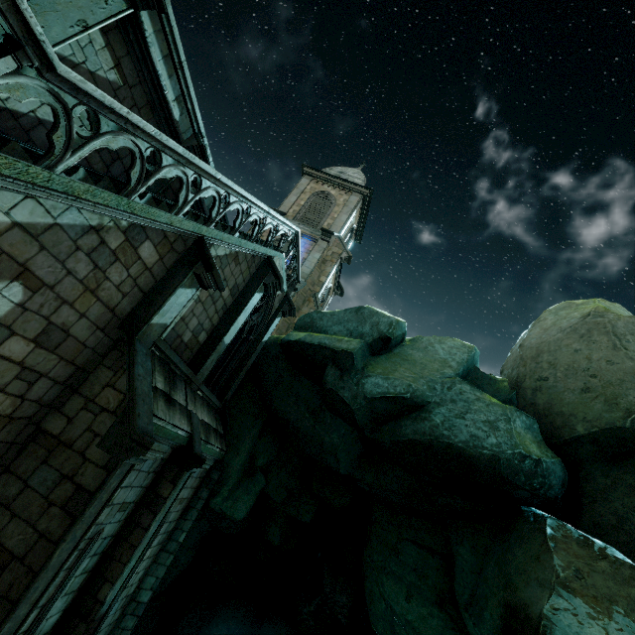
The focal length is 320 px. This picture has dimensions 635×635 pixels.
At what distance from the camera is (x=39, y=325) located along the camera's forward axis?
4.43m

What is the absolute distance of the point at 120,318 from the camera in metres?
5.78

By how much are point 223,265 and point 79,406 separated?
14.7 feet

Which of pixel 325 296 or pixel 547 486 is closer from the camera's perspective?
pixel 547 486

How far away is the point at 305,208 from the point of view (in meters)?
22.9

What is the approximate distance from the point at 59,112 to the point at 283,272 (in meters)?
8.88

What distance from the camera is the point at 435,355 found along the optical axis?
9.94 m

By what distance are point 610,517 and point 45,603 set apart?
35.4ft

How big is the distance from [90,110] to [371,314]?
28.0 feet

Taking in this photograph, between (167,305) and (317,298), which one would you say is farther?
(317,298)

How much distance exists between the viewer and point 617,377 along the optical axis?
22.7 feet

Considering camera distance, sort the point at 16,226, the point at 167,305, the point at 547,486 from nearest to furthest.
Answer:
1. the point at 16,226
2. the point at 167,305
3. the point at 547,486

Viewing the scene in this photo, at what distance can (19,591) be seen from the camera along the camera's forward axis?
4.03 m

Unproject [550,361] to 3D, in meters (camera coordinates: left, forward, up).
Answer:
(-6.06, 8.27, -1.15)

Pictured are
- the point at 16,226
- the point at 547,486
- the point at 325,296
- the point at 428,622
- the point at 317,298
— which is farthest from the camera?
the point at 325,296

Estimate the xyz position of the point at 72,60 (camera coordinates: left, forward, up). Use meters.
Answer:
(4.34, 5.64, 4.57)

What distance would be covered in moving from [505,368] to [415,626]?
325 inches

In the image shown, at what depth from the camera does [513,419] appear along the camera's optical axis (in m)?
7.82

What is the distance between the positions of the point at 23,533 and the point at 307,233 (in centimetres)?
1843

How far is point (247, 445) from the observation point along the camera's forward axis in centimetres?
1162

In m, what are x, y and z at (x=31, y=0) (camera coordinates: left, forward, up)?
(4.22, 4.68, 4.67)

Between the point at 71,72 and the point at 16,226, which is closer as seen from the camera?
the point at 71,72

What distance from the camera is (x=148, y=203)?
5.34 m
